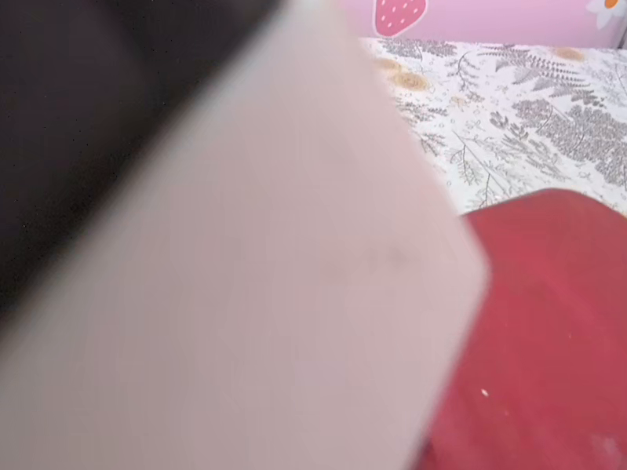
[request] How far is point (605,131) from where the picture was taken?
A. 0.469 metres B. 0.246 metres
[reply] A.
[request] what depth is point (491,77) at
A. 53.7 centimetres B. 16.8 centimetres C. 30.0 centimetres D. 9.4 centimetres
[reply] A.
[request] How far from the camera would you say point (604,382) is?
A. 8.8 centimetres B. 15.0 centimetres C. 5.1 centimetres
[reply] B.
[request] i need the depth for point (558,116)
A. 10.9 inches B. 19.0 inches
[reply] B.
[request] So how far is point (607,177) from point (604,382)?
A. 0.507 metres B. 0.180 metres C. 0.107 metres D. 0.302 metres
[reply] D.
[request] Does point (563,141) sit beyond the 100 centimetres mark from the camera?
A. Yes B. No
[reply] B.
